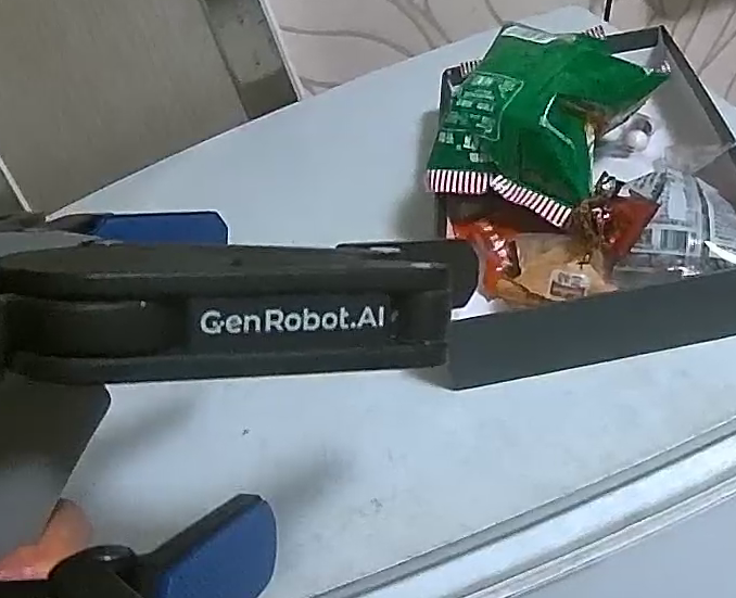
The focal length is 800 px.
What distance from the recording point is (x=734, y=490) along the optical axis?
34.4cm

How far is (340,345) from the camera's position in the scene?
158 mm

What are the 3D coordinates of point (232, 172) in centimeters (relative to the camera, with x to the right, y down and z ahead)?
(-11.7, -10.8, 68.7)

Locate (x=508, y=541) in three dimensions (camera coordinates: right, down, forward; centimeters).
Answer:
(6.0, 10.7, 34.4)

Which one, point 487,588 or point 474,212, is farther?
point 474,212

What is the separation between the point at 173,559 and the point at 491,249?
0.358 meters

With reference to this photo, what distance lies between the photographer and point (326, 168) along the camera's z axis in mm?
630

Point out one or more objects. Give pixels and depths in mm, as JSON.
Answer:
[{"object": "bench", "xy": [413, 441], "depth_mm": 384}]

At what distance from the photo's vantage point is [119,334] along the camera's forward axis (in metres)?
0.138

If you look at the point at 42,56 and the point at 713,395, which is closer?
the point at 713,395

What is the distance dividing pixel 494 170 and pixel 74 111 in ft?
1.819

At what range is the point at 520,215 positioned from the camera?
1.438ft

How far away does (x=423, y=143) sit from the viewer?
0.609m

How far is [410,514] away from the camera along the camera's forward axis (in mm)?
354

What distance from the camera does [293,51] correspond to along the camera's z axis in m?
0.863

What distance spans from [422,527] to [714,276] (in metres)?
0.172

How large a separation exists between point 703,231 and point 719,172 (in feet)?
0.170

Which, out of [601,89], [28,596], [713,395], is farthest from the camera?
[601,89]
